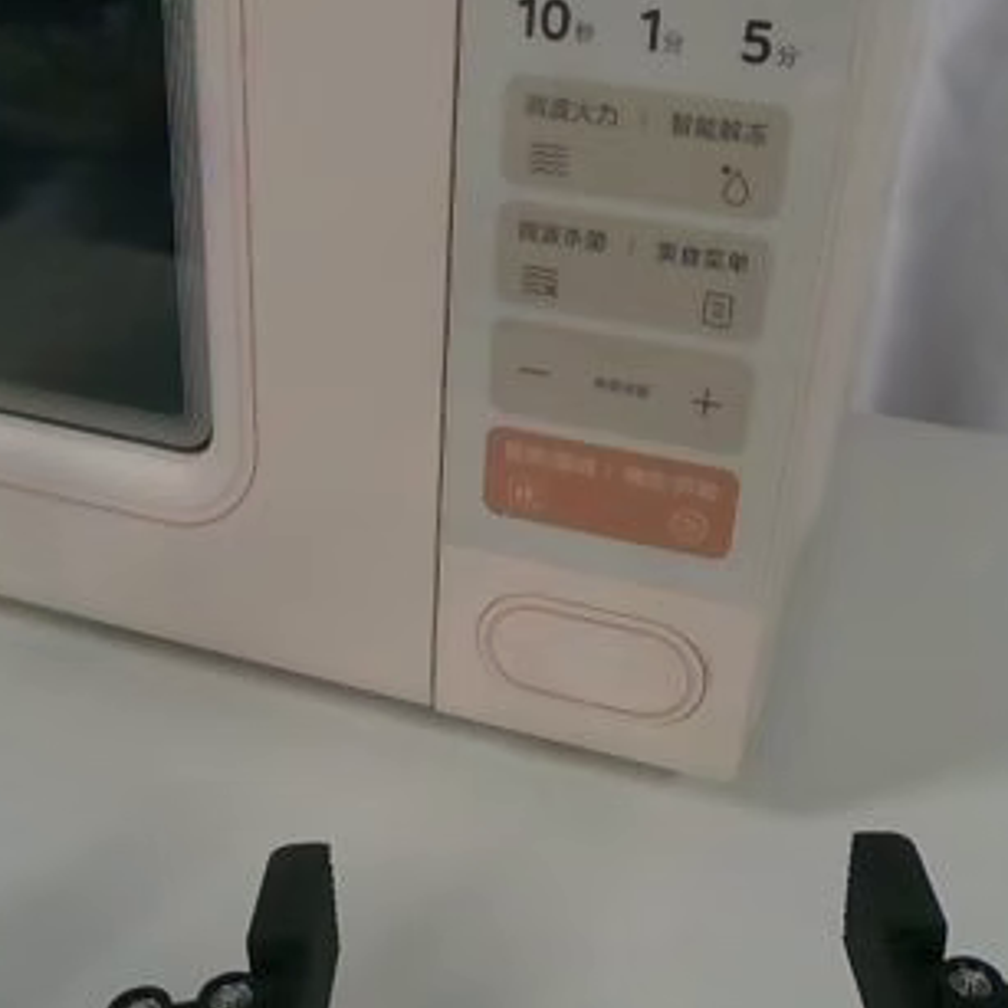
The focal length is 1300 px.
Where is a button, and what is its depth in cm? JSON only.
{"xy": [556, 651], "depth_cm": 31.7}
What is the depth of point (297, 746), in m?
0.341
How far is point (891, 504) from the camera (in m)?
0.483
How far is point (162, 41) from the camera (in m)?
0.283
